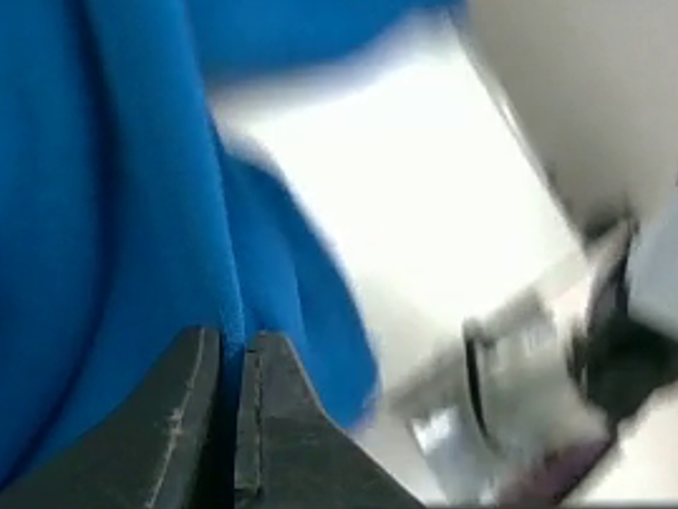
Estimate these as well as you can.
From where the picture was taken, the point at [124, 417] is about 10.3 cm away.
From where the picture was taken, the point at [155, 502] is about 8.0 cm away.
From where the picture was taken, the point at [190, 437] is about 9.8 cm away.
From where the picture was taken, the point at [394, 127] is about 71.8 cm away.
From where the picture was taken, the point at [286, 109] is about 64.7 cm away.
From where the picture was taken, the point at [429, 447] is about 60.4 cm away.
